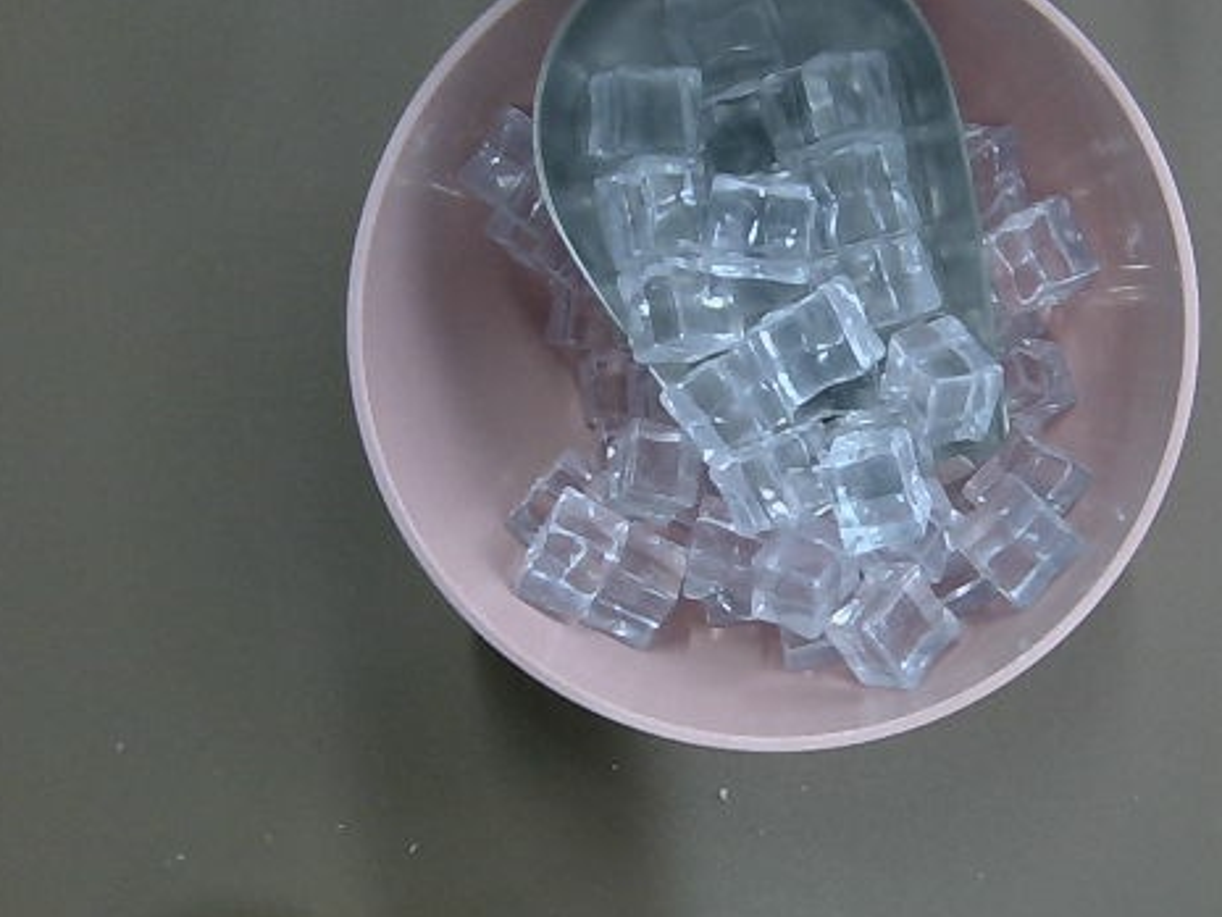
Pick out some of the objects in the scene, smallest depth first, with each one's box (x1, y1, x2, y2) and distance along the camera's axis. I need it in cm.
- clear ice cube: [746, 279, 886, 410], 29.1 cm
- clear ice cube: [759, 50, 901, 163], 29.2 cm
- clear ice cube: [883, 315, 1004, 447], 29.4 cm
- clear ice cube: [586, 63, 702, 160], 29.4 cm
- clear ice cube: [704, 173, 817, 284], 29.5 cm
- clear ice cube: [594, 155, 704, 271], 29.6 cm
- clear ice cube: [662, 342, 788, 457], 29.6 cm
- clear ice cube: [823, 428, 933, 554], 29.6 cm
- clear ice cube: [618, 260, 746, 365], 29.6 cm
- clear ice cube: [752, 528, 859, 638], 30.3 cm
- clear ice cube: [825, 568, 962, 688], 30.4 cm
- clear ice cube: [951, 473, 1083, 610], 30.7 cm
- clear ice cube: [515, 489, 628, 620], 31.4 cm
- clear ice cube: [962, 431, 1091, 515], 31.7 cm
- clear ice cube: [607, 418, 702, 523], 32.6 cm
- clear ice cube: [985, 194, 1098, 307], 33.0 cm

